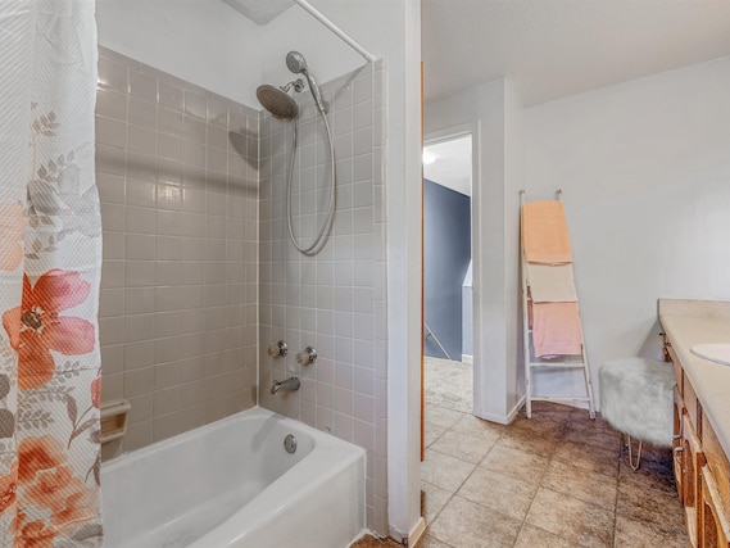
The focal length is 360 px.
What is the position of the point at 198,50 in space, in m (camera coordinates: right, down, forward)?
(-0.78, -1.04, 1.66)

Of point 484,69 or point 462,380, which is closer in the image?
point 484,69

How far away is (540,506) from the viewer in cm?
163

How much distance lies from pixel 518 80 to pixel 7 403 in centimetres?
292

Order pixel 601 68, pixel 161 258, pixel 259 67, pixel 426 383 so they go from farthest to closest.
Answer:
1. pixel 426 383
2. pixel 601 68
3. pixel 259 67
4. pixel 161 258

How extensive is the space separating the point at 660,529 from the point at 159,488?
2.06 metres

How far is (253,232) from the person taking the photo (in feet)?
6.20

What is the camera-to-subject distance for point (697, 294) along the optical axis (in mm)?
2299

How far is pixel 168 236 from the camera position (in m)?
1.56

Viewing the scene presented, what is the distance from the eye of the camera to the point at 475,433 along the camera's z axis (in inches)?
92.3

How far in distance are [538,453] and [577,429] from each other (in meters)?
0.51

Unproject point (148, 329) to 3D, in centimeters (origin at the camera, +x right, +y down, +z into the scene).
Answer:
(-92, 23, 151)

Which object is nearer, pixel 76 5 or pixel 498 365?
pixel 76 5

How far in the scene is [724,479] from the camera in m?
0.83

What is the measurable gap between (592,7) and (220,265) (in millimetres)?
2222

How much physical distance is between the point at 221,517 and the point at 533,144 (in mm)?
3110

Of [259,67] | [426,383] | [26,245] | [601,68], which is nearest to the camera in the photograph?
[26,245]

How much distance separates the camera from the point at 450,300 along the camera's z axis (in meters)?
4.86

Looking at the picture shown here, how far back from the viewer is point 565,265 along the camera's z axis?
2.64 metres

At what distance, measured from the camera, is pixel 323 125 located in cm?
162

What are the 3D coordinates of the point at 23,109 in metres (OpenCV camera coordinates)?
(-0.50, -0.24, 0.52)

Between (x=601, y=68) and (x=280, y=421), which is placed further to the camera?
(x=601, y=68)

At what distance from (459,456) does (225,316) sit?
5.00 ft
